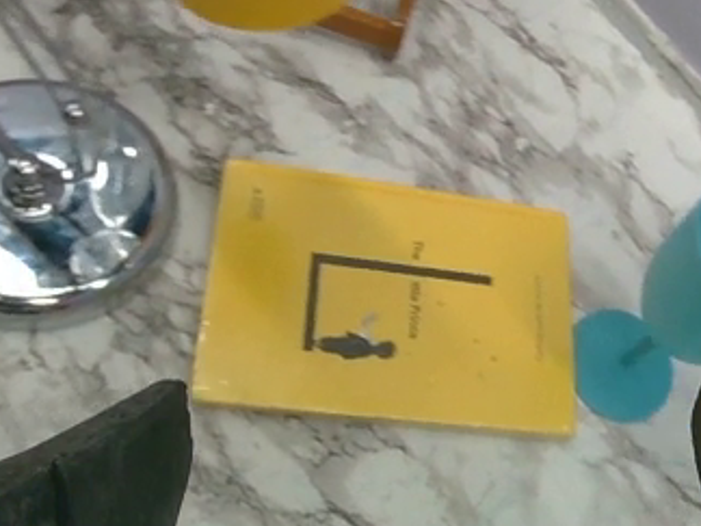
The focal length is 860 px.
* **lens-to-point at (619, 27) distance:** 25.4 inches.
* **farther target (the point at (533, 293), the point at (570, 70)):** The point at (570, 70).
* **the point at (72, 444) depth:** 4.5 inches.
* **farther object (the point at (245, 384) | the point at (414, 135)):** The point at (414, 135).
